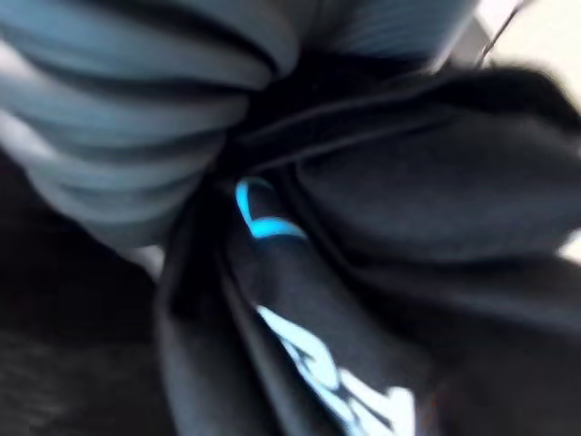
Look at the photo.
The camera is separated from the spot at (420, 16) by 73 mm.
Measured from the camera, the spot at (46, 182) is 62 mm away.
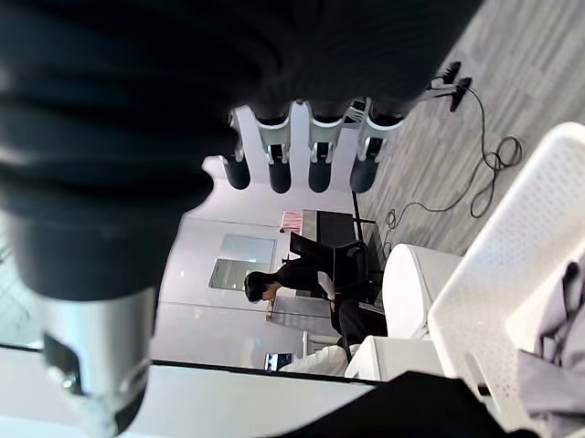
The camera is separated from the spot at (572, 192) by 372 mm.
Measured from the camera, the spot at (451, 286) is 512 mm away.
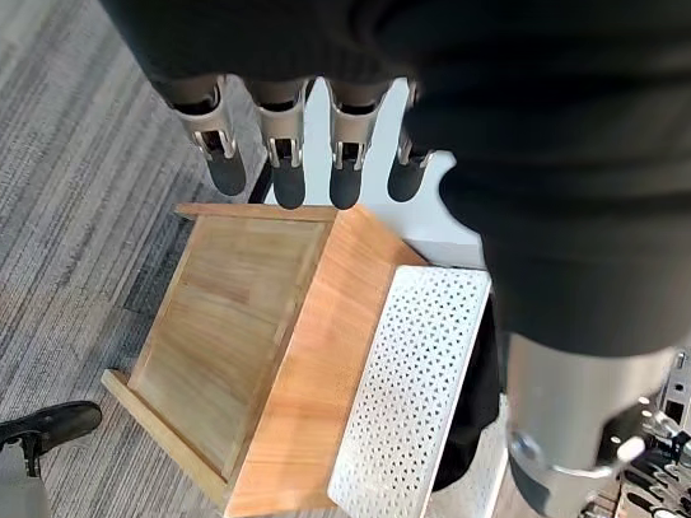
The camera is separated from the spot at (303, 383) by 462 mm.
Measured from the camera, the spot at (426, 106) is 62 mm away.
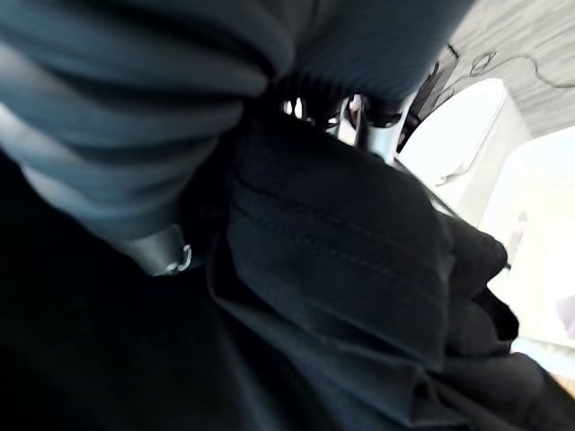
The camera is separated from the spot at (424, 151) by 897 mm.
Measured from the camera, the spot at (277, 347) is 86 mm away.
